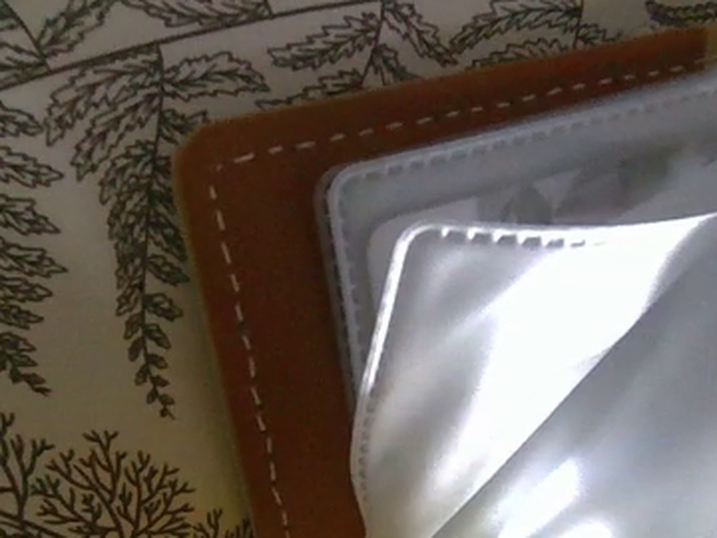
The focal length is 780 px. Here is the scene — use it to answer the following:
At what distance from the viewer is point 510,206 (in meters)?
0.085

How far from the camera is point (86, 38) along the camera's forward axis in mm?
70

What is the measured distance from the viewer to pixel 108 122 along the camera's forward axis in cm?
7.2

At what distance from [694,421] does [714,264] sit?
0.067 feet

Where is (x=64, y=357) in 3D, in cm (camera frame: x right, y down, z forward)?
(-2.9, 0.9, 7.4)

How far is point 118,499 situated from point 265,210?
1.34 inches

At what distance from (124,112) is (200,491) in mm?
40

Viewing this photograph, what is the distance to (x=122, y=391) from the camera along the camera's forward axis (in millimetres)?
77

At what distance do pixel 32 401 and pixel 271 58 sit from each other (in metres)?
0.041

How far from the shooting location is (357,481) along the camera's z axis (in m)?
0.086

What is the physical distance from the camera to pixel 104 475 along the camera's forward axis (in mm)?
77

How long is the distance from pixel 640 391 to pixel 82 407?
2.60 inches

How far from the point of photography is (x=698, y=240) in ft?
0.311

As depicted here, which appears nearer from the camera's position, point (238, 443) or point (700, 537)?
point (238, 443)

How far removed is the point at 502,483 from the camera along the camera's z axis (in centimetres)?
9.2

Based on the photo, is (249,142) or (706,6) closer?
(249,142)

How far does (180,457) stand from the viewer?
0.080 meters

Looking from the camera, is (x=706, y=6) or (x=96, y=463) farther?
(x=706, y=6)

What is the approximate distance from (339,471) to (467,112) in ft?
0.134

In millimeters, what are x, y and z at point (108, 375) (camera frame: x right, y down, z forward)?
(-25, 11, 76)

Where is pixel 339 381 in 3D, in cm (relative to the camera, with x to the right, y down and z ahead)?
(-0.2, 1.2, 8.3)
